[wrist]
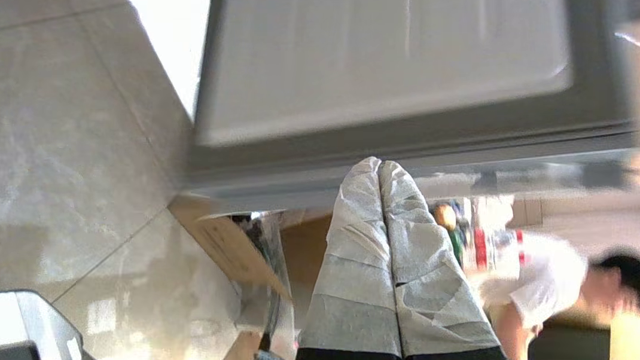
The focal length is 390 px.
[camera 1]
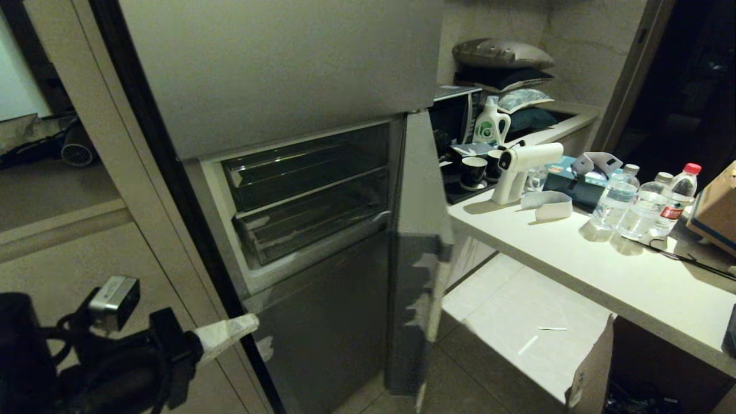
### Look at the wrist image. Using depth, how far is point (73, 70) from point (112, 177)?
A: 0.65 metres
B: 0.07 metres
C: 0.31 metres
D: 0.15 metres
C

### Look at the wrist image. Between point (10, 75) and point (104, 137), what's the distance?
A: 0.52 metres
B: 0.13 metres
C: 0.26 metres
C

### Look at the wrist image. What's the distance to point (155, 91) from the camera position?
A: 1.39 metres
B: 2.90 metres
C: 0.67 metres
A

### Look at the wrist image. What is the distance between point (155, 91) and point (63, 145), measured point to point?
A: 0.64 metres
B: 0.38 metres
B

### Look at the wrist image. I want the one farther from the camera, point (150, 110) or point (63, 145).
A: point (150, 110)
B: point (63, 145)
A

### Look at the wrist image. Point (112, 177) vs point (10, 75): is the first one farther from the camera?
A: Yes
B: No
A

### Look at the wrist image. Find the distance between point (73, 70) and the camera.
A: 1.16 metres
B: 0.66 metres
A

